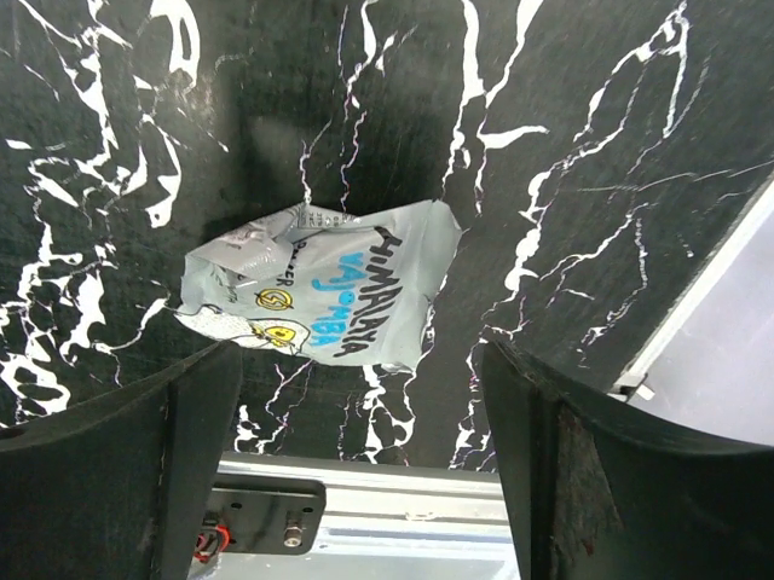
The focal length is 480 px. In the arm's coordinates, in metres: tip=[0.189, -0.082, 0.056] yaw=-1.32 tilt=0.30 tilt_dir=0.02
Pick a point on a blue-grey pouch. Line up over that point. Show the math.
Blue-grey pouch: pixel (321, 296)
Where the gripper would land: (357, 292)
Offset right in the image ~ -0.013 m
Offset up in the image ~ 0.000 m
Image right, in the arm's axes = (cos(yaw), sin(yaw)) = (cos(-1.32), sin(-1.32)) = (0.248, -0.969)
Image up, in the arm's axes = (-sin(yaw), cos(yaw)) = (0.969, 0.248)
Move = offset right * image right + offset up * image up = -0.013 * (0.248, -0.969) + 0.000 * (0.969, 0.248) = (-0.003, 0.013) m
Target = tip + move = (0.189, -0.082) + (-0.003, 0.013) = (0.186, -0.069) m
Length of the move = sqrt((-0.003)**2 + 0.013**2) = 0.013 m
Lined up to begin with (within 0.02 m)? 0.013 < 0.02, so yes
